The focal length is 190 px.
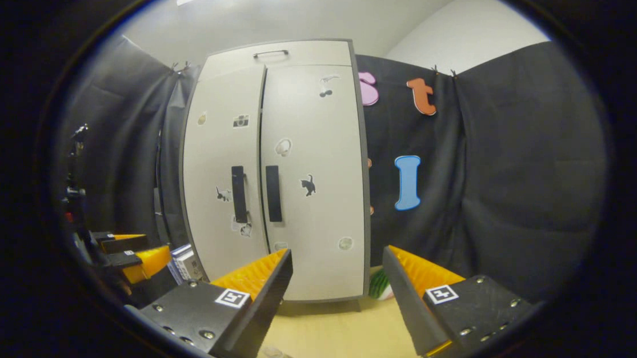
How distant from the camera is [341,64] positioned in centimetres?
46.1

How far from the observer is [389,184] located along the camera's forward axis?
84.8cm

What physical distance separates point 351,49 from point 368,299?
3.615 ft

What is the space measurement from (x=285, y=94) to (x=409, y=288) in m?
0.53

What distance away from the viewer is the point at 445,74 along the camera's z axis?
0.85 meters

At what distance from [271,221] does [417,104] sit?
99.7cm

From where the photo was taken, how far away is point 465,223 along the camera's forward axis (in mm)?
828

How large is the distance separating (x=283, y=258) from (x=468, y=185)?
117.8 cm

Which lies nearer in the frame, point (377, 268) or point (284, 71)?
point (284, 71)

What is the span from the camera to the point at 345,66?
0.46 metres

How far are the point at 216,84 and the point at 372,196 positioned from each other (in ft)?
2.75

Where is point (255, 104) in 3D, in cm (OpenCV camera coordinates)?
(-17.9, -23.4, 44.7)

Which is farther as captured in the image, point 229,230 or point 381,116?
point 381,116

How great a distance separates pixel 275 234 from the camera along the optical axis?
46.2 cm

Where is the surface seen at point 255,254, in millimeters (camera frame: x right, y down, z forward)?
(-184, 245, 462)

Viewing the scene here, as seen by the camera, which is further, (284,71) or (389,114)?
(389,114)

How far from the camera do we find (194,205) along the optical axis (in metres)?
0.45

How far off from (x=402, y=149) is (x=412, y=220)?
17.23 inches

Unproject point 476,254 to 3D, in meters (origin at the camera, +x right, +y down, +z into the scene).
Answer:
(0.944, 0.542, 0.694)

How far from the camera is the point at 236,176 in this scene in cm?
44.5

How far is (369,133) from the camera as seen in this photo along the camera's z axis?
83.3 cm
